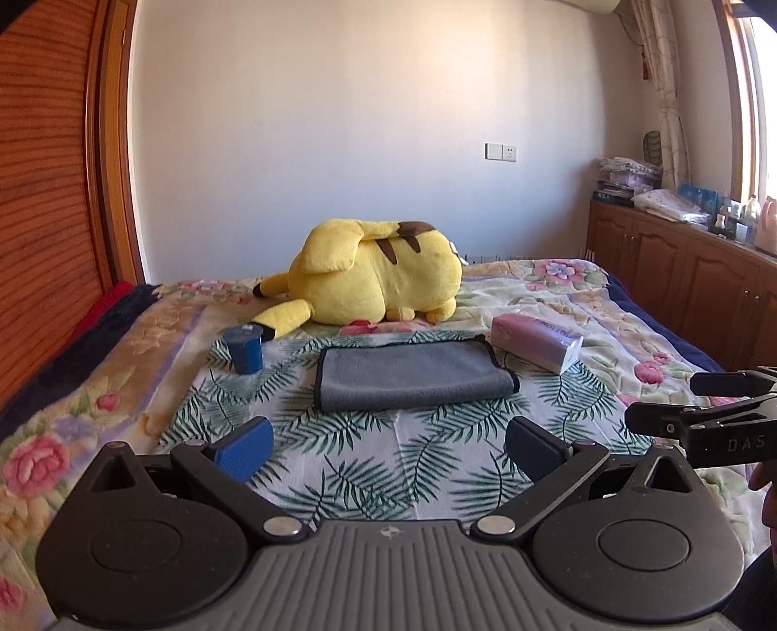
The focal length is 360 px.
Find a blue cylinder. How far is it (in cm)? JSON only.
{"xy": [244, 340], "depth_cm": 52.1}
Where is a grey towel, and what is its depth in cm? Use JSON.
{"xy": [432, 373], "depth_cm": 53.7}
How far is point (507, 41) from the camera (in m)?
1.275
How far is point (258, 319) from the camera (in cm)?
64.3
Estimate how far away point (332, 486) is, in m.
0.355
